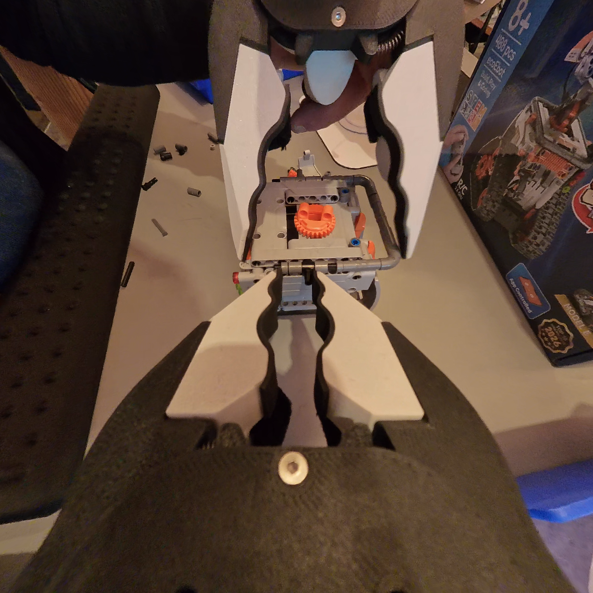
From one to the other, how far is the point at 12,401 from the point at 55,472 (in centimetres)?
6.7

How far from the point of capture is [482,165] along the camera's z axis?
28.8 centimetres

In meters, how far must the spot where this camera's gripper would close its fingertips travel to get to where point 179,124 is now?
0.424

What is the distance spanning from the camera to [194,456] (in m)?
0.051

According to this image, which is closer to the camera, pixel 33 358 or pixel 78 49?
pixel 33 358

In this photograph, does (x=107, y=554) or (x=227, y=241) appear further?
(x=227, y=241)

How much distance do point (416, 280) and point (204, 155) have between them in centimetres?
34.8

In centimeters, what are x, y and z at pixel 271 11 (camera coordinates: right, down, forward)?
(-1.1, -11.8, 10.3)

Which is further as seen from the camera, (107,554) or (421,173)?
(421,173)

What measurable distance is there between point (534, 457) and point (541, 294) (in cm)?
13.9

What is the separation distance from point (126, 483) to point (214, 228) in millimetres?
290

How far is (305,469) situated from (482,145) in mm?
379

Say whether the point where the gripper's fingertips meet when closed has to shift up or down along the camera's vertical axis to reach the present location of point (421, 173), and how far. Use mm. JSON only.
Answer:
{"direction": "up", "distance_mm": 51}

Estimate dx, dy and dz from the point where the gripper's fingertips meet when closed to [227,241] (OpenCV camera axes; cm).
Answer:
(-8.3, -5.1, 14.3)

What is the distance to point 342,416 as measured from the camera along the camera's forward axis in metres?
0.070

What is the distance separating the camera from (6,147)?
0.234m

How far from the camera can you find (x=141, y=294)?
0.259 metres

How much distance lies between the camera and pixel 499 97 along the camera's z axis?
259 millimetres

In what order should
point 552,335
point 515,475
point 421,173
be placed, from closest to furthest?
point 421,173 < point 515,475 < point 552,335

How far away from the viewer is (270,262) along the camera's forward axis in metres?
0.158

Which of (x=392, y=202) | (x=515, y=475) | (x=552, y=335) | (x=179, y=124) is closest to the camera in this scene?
(x=515, y=475)

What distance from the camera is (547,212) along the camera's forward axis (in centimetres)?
21.9

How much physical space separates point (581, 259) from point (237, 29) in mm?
280

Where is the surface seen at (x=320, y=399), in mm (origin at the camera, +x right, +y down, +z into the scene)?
(19, 82, 198)

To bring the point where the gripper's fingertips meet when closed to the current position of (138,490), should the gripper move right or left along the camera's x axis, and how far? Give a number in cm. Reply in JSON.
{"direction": "left", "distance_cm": 3.0}

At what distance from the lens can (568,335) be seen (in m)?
0.211

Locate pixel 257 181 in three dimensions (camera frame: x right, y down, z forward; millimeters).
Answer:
(-21, -62, 133)
